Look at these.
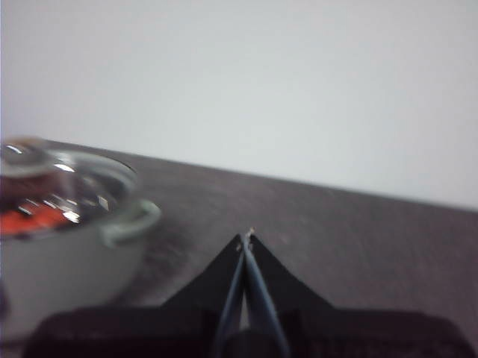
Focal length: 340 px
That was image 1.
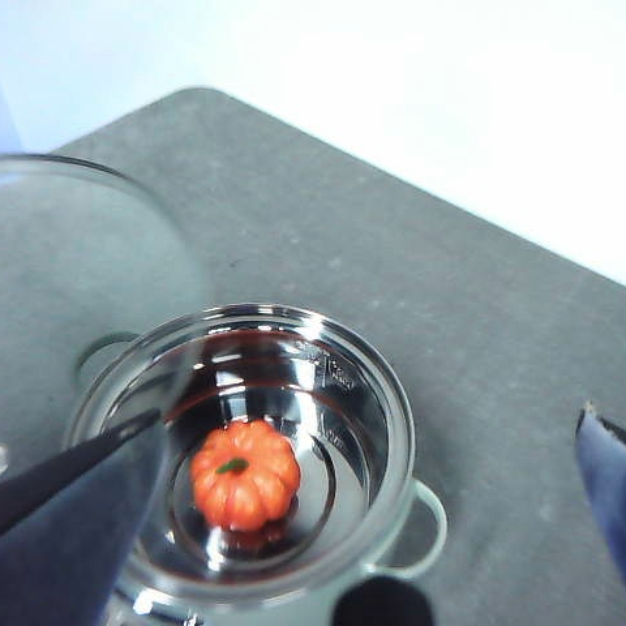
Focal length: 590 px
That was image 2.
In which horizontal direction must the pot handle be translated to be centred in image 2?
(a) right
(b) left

b

